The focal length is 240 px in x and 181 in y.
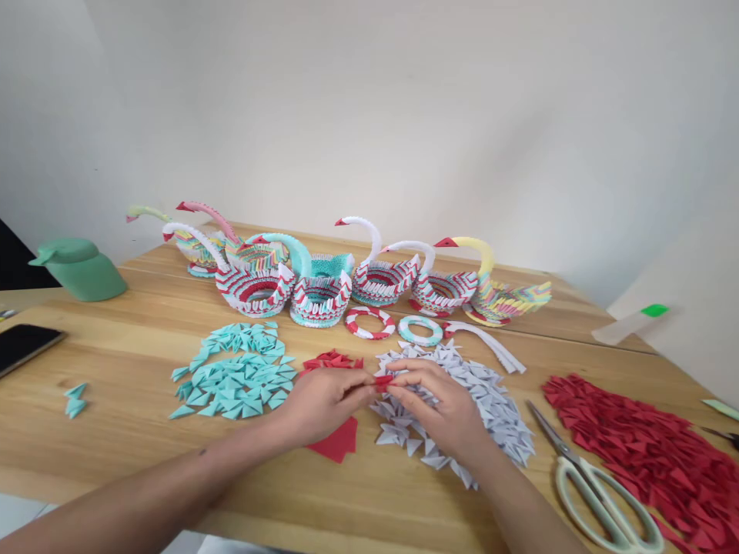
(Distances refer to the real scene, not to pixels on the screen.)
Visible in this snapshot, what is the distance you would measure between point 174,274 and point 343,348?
17.17 inches

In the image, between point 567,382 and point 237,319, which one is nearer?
point 237,319

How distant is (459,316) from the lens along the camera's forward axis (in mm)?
572

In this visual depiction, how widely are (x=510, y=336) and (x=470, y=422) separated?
399mm

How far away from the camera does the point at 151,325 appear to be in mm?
355

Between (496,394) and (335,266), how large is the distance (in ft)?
1.344

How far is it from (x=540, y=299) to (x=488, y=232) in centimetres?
35.7

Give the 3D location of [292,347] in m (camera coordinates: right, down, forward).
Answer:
(-0.129, 0.155, 0.387)

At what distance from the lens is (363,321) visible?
46.9 cm

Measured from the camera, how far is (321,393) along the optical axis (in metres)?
0.233

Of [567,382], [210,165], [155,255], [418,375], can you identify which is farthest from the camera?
[210,165]

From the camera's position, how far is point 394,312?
22.08 inches

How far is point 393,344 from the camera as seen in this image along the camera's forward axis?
0.446 metres

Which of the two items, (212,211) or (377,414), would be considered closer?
(377,414)

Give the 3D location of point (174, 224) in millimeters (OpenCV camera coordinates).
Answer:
(-304, -108, 338)

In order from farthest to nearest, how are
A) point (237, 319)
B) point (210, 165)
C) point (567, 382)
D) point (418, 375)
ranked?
point (210, 165) > point (567, 382) > point (237, 319) > point (418, 375)

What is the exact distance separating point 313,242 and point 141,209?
1.378ft

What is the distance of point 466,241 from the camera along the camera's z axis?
19.51 inches

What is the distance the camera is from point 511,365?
1.493ft

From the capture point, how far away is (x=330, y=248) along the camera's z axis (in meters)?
0.718

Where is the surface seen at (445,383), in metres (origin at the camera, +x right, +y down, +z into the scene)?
(0.078, 0.148, 0.267)

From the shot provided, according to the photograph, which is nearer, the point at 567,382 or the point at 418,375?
the point at 418,375

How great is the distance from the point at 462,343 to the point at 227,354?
0.424 metres
